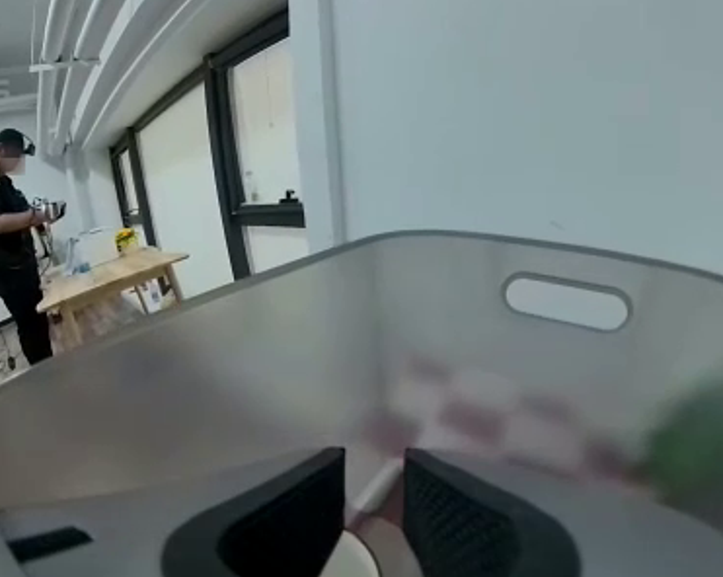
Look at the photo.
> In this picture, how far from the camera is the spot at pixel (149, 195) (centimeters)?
211.2
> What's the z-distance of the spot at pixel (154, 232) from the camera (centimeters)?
225.6
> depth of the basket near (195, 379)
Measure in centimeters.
11.2
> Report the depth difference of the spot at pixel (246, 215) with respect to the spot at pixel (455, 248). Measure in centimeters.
117.5
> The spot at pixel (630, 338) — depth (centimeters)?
14.6
